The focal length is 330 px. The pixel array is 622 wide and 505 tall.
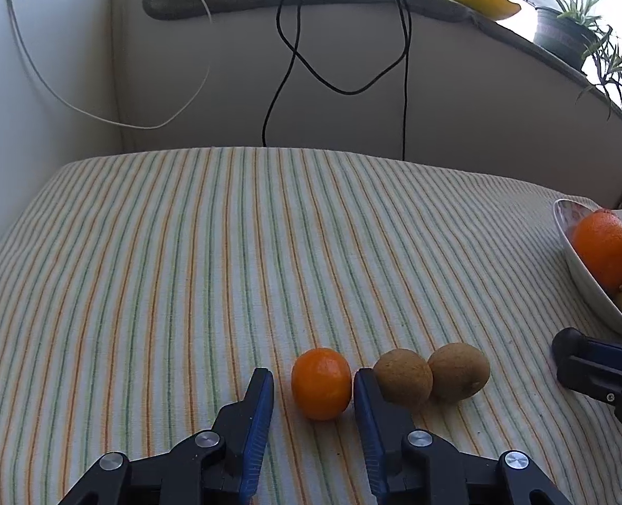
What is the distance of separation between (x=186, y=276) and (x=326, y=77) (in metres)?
0.347

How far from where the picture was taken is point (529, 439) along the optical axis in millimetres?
105

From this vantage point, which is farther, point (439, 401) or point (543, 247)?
point (543, 247)

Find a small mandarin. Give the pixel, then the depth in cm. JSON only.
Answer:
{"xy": [322, 390], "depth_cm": 10.0}

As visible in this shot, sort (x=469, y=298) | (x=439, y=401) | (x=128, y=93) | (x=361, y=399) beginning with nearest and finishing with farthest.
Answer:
(x=361, y=399)
(x=439, y=401)
(x=469, y=298)
(x=128, y=93)

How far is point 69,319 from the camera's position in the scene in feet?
0.405

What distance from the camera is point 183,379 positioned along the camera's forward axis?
114 mm

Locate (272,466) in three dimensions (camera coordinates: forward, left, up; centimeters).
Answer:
(9.5, 1.4, -7.4)

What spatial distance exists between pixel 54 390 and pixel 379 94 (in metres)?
0.470

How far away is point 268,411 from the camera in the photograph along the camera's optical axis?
3.80 inches

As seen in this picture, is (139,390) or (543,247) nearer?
(139,390)

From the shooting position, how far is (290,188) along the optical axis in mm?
220

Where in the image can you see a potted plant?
[569, 29]

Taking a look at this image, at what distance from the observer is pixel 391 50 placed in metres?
0.365

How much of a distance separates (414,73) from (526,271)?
1.091ft

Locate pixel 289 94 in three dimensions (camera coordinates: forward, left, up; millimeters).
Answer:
(396, 28, 213)

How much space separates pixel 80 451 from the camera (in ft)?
0.270

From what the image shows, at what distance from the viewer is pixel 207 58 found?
13.48 inches

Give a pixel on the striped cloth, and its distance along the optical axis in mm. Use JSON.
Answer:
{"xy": [194, 260], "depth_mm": 161}

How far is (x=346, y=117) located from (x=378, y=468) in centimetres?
44.5
